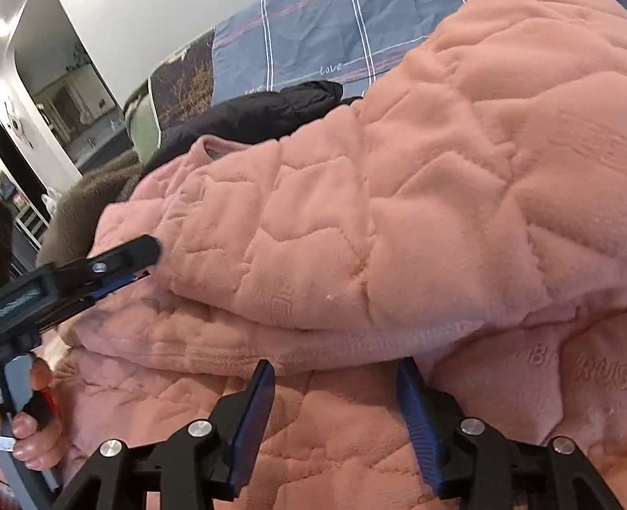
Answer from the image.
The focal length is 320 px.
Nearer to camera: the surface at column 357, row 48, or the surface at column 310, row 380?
The surface at column 310, row 380
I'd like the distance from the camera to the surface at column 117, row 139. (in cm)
About 263.0 cm
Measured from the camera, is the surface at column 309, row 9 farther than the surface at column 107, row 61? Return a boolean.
False
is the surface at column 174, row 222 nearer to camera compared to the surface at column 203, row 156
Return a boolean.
True
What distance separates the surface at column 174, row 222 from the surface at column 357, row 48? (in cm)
About 83.9 cm
